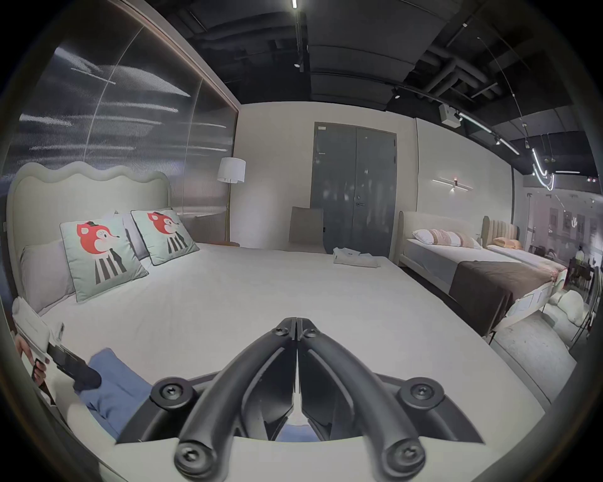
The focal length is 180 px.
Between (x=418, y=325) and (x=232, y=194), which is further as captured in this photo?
(x=232, y=194)

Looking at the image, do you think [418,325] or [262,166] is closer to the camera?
[418,325]

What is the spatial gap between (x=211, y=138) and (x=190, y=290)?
232.9 centimetres

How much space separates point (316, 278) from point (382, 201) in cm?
246.8

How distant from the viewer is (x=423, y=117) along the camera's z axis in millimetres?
2372

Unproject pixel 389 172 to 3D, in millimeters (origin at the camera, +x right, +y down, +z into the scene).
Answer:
(1499, -1191, 2658)

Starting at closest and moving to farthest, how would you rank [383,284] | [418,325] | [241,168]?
[418,325] < [383,284] < [241,168]

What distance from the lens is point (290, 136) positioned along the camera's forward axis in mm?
2633

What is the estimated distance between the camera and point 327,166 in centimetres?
270.4

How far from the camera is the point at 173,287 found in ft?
2.02

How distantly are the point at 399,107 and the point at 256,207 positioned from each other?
3250 millimetres

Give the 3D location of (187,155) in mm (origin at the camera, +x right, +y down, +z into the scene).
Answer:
(-1315, -1002, 1628)

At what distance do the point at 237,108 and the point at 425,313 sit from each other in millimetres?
3688

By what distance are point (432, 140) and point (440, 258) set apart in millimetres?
2431

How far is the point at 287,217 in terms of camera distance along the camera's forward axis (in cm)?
286.9

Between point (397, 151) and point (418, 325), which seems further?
point (397, 151)

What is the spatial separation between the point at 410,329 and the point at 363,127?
10.307 feet

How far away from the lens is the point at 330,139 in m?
2.61

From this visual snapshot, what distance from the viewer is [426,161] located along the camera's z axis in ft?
8.28

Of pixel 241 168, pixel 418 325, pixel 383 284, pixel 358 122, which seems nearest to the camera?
pixel 418 325

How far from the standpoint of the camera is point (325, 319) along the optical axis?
1.734 feet

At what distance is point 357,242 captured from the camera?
292.0 centimetres

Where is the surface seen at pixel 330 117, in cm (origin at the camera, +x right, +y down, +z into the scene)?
(48.7, -211.1, 253.0)
